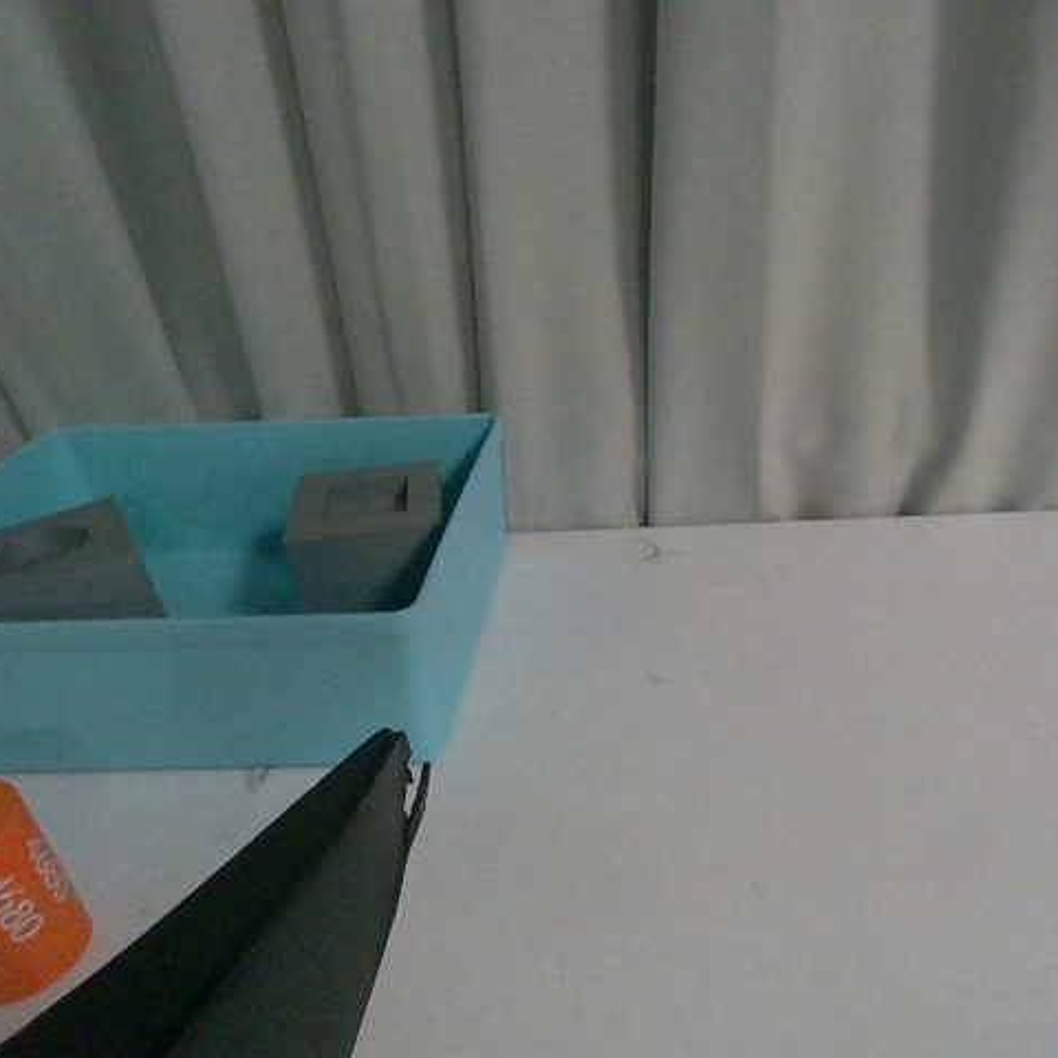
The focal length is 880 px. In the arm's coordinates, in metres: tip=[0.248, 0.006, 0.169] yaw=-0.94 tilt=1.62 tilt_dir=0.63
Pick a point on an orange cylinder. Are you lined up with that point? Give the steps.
Orange cylinder: pixel (23, 926)
Going straight down, the gripper lands: below the picture
Gap right in the picture ~ -0.267 m
Gap up in the picture ~ 0.154 m
Picture right, in the arm's axes = (cos(yaw), sin(yaw)) = (cos(-0.94), sin(-0.94)) = (0.590, -0.808)
Picture up, in the arm's axes = (-sin(yaw), cos(yaw)) = (0.808, 0.590)
Move = gap right * picture right + gap up * picture up = -0.267 * (0.590, -0.808) + 0.154 * (0.808, 0.590) = (-0.033, 0.307) m
Target = tip + move = (0.248, 0.006) + (-0.033, 0.307) = (0.215, 0.313) m
Distance to move = sqrt((-0.033)**2 + 0.307**2) = 0.309 m
Lined up (within 0.02 m)? 0.309 >= 0.02, so no
